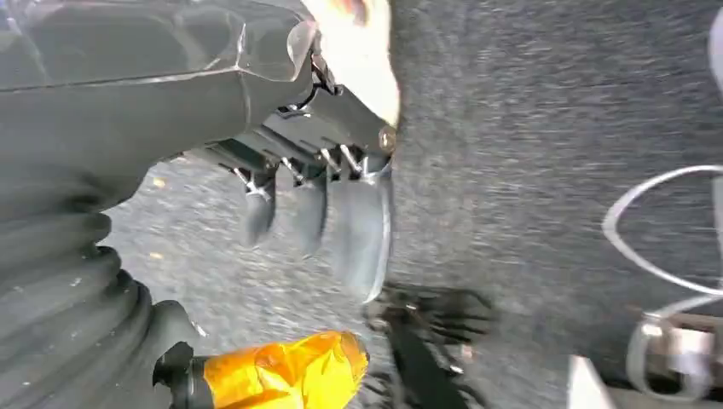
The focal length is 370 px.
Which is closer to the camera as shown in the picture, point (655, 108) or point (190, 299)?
point (655, 108)

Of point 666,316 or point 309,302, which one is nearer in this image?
point 666,316

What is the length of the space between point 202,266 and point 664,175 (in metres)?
0.896

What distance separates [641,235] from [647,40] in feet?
0.940

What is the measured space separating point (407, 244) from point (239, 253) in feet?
1.252

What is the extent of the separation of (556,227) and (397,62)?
38.6cm

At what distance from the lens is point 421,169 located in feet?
2.130

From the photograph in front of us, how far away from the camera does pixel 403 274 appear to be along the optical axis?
685 millimetres

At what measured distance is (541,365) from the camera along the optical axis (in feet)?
2.049

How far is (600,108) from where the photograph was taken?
1.801 ft

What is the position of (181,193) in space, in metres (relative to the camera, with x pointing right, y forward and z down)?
(-0.428, 0.838, -0.028)

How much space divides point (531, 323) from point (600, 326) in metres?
0.103

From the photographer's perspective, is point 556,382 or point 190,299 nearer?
point 556,382

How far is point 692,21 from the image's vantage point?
50.3 centimetres

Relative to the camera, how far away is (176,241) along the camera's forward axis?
2.823 feet

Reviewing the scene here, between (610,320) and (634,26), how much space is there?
44.9 cm

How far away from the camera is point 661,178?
0.534m

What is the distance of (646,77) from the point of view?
1.725 ft

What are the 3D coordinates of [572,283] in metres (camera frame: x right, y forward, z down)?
(0.335, 0.591, 0.127)

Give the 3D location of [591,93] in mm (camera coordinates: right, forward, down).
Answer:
(341, 551, -172)

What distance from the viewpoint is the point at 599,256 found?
1.881ft
